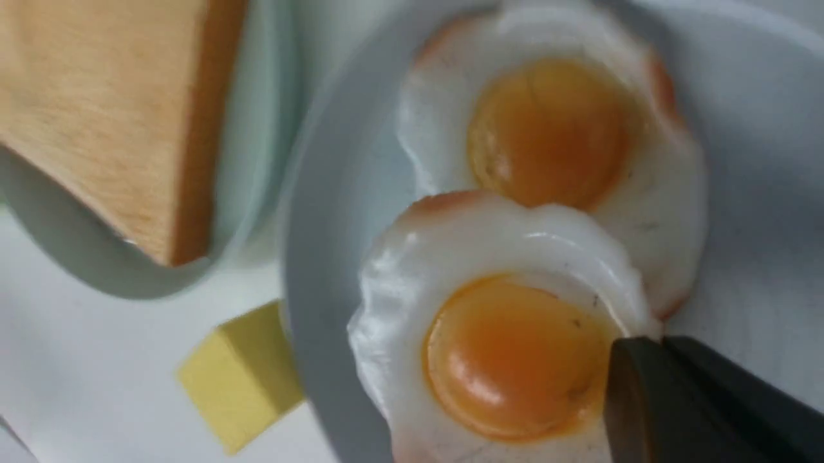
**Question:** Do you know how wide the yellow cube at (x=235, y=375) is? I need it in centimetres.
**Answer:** roughly 3.9 centimetres

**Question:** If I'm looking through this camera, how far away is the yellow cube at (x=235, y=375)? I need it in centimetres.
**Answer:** Maybe 18.6 centimetres.

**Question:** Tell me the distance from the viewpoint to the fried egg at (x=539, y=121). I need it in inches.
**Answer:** Approximately 5.5 inches.

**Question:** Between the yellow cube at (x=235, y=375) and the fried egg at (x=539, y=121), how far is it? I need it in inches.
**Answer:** It comes to 4.8 inches.

